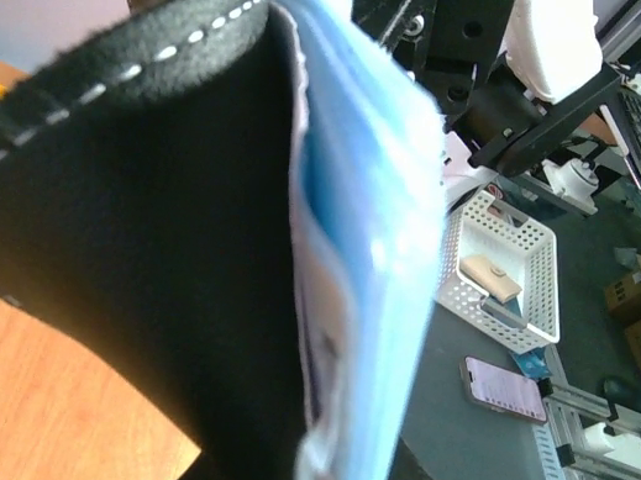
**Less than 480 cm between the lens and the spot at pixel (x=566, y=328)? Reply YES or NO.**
YES.

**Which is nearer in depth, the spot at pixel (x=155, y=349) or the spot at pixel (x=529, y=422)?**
The spot at pixel (x=155, y=349).

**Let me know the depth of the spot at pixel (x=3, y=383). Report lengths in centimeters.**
Roughly 45.5 cm.

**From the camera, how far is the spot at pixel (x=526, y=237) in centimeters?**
Roughly 101.8 cm.

